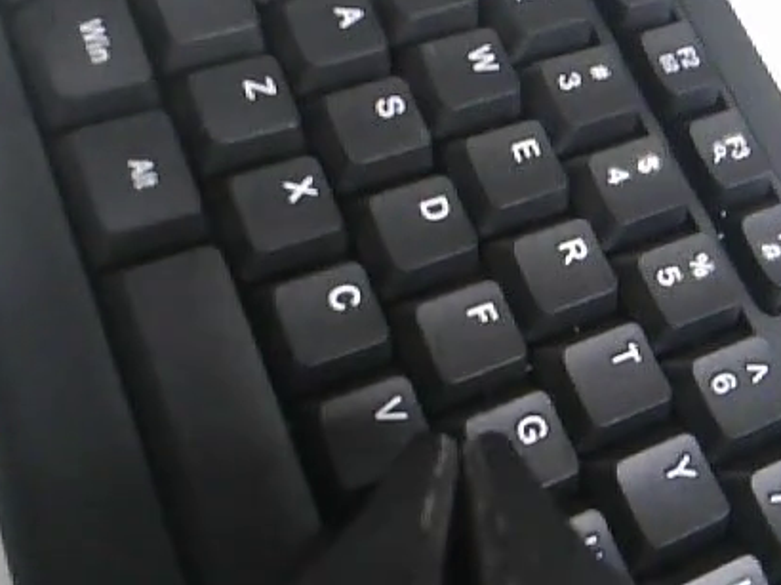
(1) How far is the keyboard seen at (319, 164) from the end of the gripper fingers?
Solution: 0.065 metres
